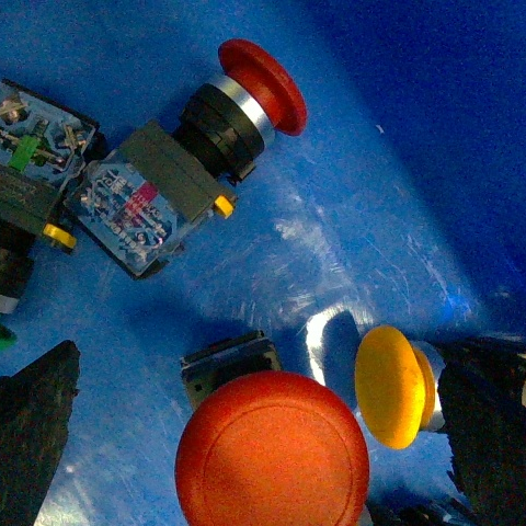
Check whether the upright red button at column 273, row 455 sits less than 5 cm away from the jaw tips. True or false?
True

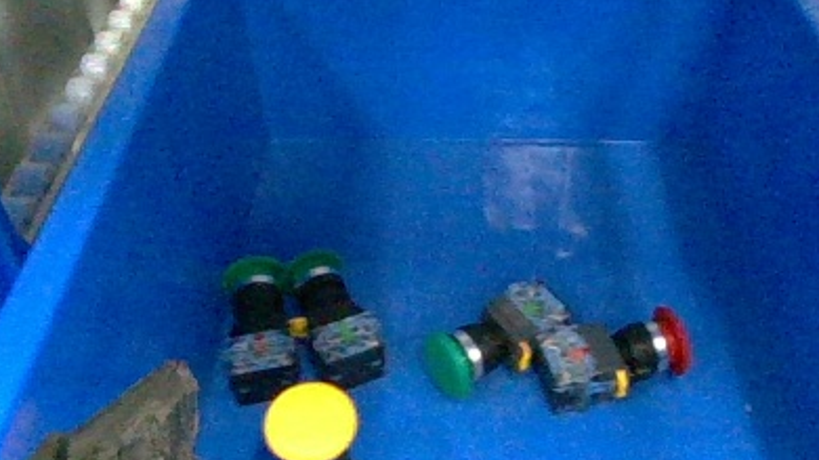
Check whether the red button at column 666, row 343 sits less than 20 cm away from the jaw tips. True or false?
False

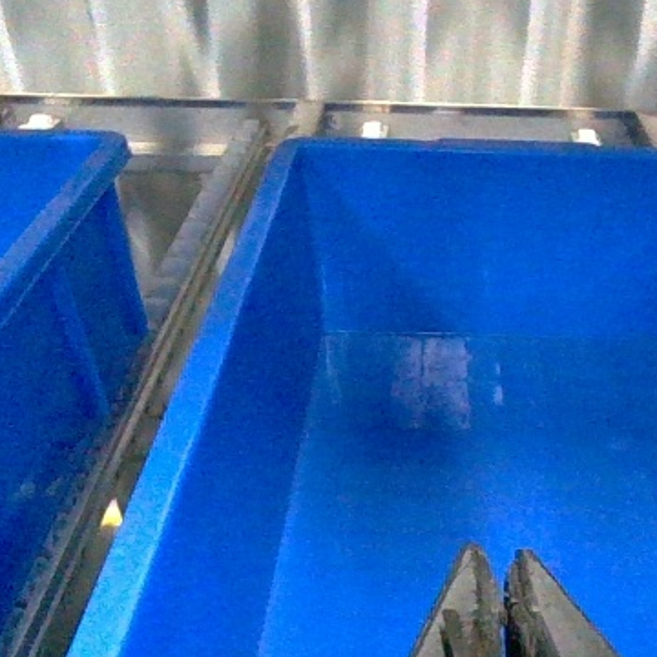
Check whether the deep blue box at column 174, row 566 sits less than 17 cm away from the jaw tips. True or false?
False

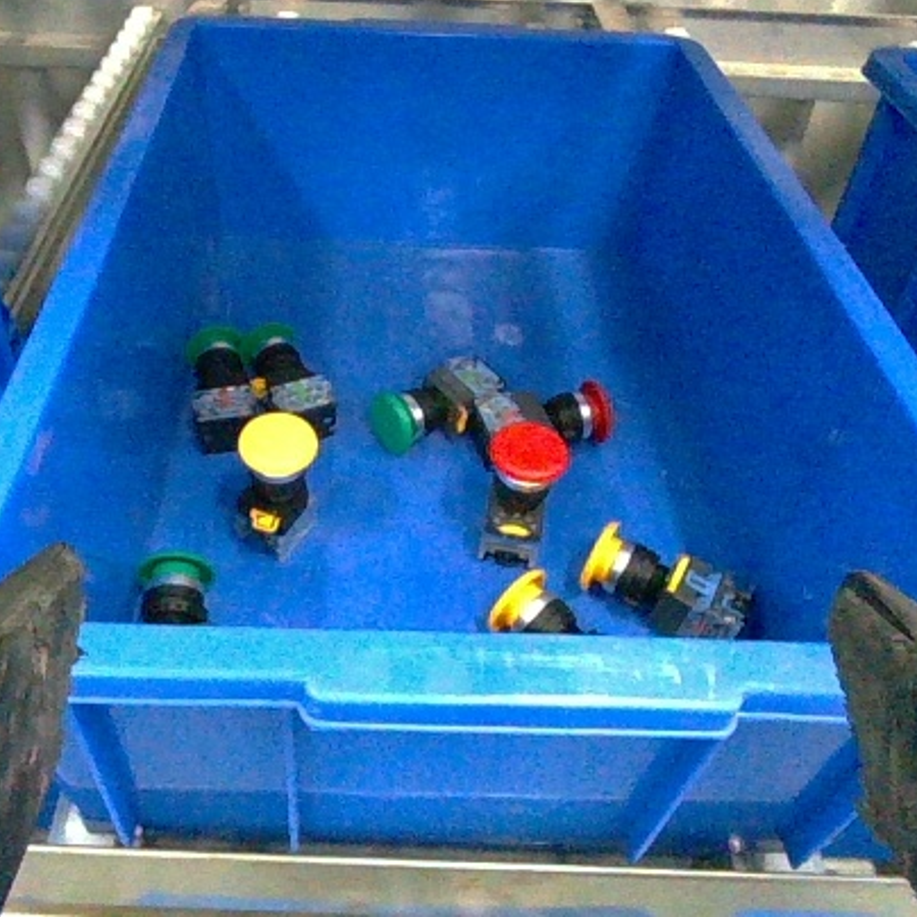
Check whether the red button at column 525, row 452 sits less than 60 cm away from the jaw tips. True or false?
True

